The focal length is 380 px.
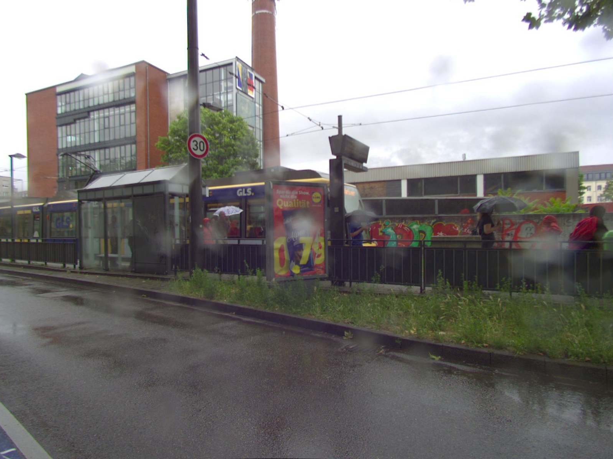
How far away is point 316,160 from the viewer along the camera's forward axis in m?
7.50

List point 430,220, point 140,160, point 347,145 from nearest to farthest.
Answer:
1. point 347,145
2. point 430,220
3. point 140,160

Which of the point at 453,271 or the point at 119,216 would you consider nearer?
the point at 453,271

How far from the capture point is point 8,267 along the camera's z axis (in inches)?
580

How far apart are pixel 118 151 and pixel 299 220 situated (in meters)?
37.7

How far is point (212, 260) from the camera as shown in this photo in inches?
375

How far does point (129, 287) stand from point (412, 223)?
11.8 metres

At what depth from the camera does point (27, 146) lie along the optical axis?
43841 mm

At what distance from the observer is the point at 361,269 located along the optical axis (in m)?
7.84

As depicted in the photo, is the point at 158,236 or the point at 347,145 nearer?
the point at 347,145

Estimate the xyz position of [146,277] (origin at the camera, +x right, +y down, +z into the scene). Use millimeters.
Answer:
(-4437, 1290, 10343)

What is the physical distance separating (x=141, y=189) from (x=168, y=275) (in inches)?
103

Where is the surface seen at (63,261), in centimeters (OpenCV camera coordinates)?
(-838, 107, 1266)

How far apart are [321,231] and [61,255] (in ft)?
33.9

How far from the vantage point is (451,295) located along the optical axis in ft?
22.5

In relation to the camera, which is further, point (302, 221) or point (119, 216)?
point (119, 216)

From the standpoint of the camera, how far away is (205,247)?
9574 millimetres

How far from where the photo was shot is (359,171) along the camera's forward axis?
9.55 metres

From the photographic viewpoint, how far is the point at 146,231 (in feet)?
34.9

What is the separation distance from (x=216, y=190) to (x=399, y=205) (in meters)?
8.43

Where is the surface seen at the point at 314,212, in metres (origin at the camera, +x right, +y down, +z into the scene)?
(0.15, -0.33, 7.59)

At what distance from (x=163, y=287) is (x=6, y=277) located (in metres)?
8.43

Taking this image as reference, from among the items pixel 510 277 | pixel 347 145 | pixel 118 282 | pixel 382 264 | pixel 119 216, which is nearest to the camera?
pixel 510 277
